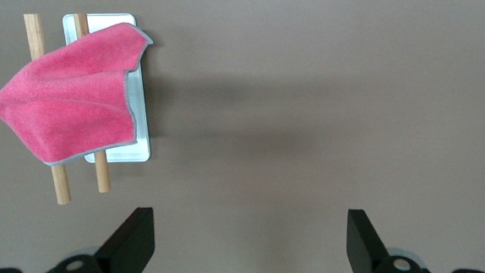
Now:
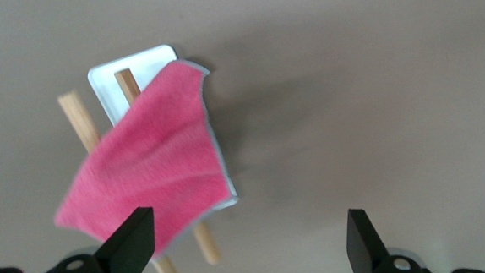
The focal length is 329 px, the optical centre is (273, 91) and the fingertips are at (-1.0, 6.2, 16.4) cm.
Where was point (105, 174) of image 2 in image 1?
[36, 78]
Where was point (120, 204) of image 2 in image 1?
[39, 105]
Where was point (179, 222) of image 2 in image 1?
[84, 143]
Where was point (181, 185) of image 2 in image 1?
[94, 112]
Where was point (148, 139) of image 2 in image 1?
[81, 68]
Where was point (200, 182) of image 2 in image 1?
[111, 118]
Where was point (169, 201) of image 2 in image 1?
[81, 122]
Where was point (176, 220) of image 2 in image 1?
[81, 140]
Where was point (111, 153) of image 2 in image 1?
[47, 66]
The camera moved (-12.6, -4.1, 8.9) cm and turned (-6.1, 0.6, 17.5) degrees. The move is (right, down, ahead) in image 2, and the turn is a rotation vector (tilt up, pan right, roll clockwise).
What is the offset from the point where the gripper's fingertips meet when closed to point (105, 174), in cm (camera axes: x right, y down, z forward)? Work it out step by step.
Match in image 1: (36, 78)
Lens distortion: small
Without the rotation = (36, 78) rotated by (6.1, -0.6, -17.5) degrees = (33, 116)
Shift in x = 33 - 105 = -72 px
Pixels from centre = 33 - 273 = -240 px
Depth = (focal length × move right - pixels from centre × move ahead) / shift = (329 × (-12.6) - (-240) × 8.9) / (-72) = (-4145.4 - (-2136)) / (-72) = -2009.4 / (-72) = 27.9 cm
Right of the camera ≈ -14.4 cm
Down from the camera ≈ 7.1 cm
From the fingertips = (right, down, depth) - fingertips = (-14.4, 7.1, 27.9) - (-1.0, 6.2, 16.4) = (-13.4, 0.9, 11.5) cm
Is that point where the fingertips would close? no
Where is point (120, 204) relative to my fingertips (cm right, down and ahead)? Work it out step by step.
Match in image 1: (39, 105)
Lens distortion: small
Without the rotation = (39, 105) rotated by (6.1, -0.6, -17.5) degrees = (46, 141)
Shift in x = 46 - 120 = -74 px
Pixels from centre = 46 - 273 = -227 px
Depth = (focal length × move right - pixels from centre × move ahead) / shift = (329 × (-12.6) - (-227) × 8.9) / (-74) = (-4145.4 - (-2020.3)) / (-74) = -2125.1 / (-74) = 28.7 cm
Right of the camera ≈ -13.5 cm
Down from the camera ≈ 10.0 cm
From the fingertips = (right, down, depth) - fingertips = (-13.5, 10.0, 28.7) - (-1.0, 6.2, 16.4) = (-12.5, 3.8, 12.3) cm
Is that point where the fingertips would close? no
